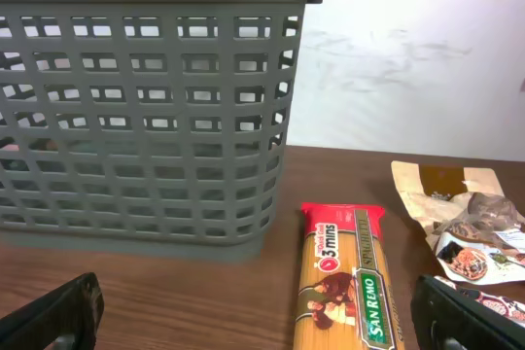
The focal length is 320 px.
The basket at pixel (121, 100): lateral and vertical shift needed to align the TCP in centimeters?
left by 11.0 centimetres, then up by 2.1 centimetres
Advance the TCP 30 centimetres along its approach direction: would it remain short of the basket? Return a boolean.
false
